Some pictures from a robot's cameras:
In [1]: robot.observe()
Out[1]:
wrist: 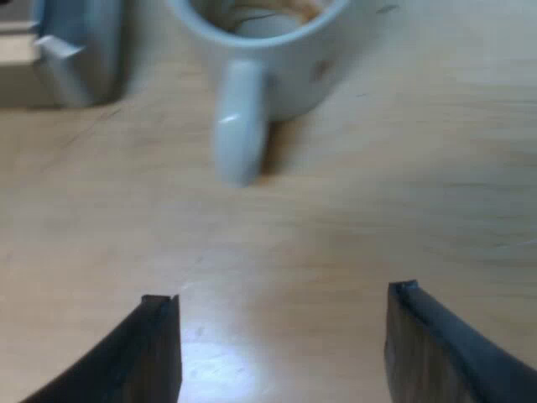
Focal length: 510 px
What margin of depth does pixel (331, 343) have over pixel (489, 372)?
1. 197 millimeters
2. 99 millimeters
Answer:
1
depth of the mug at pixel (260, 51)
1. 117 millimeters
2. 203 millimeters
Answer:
2
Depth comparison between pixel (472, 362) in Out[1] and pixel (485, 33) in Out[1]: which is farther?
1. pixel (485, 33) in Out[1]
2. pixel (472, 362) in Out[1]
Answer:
1
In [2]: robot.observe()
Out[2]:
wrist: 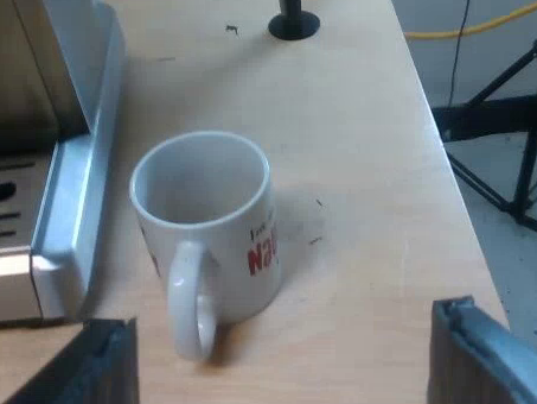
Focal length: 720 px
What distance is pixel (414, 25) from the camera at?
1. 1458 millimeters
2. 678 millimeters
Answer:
1
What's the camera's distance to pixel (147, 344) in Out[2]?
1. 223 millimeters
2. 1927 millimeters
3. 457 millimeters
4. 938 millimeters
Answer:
3
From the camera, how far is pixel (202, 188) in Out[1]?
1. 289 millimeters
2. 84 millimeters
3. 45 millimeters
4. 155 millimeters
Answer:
1
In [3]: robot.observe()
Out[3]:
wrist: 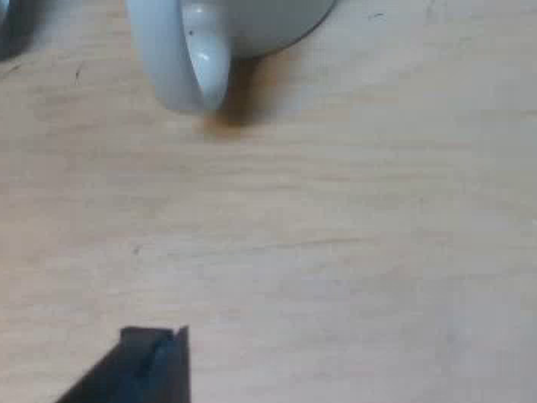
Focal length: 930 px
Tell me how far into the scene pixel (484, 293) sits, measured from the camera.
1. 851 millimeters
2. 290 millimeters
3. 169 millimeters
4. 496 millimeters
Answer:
2
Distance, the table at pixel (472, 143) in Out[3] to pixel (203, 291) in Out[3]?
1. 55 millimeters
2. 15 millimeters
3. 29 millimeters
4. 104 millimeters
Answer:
4
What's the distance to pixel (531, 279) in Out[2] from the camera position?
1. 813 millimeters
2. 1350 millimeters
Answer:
2
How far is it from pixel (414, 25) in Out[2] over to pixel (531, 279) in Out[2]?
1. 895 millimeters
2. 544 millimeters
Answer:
2
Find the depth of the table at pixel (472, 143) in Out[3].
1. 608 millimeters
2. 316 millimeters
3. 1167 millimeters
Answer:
2
